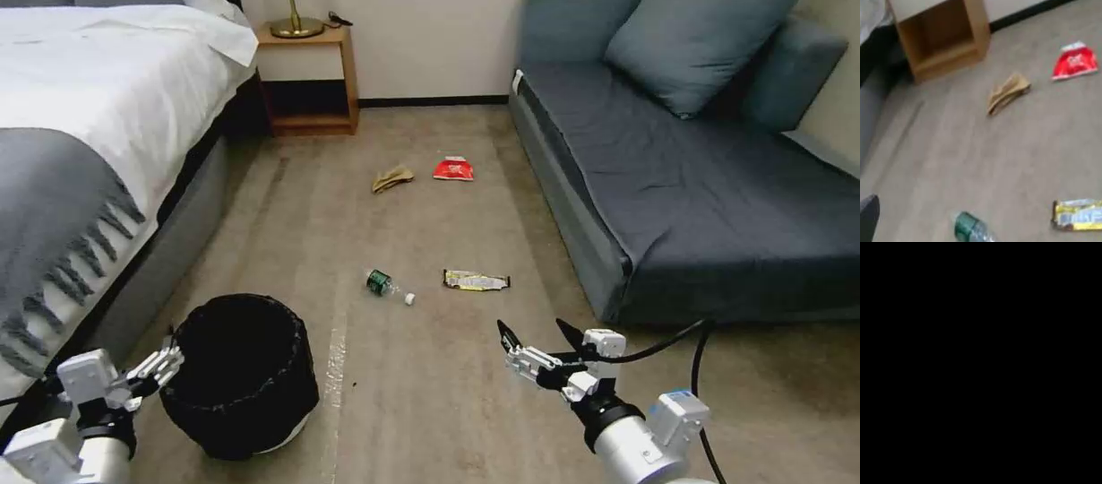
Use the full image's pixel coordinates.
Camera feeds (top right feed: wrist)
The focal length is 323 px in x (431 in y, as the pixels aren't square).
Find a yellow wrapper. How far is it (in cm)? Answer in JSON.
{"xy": [1093, 215], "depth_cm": 71.9}
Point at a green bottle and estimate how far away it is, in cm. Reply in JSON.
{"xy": [976, 237], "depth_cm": 75.6}
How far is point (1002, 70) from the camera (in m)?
1.488
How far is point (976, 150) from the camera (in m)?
1.102
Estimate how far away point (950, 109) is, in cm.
140.1
